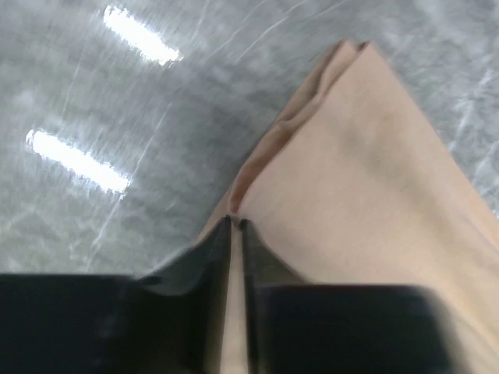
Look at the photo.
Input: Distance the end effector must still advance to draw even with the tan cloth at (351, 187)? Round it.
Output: 4 cm.
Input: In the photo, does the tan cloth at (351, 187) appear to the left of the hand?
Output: No.
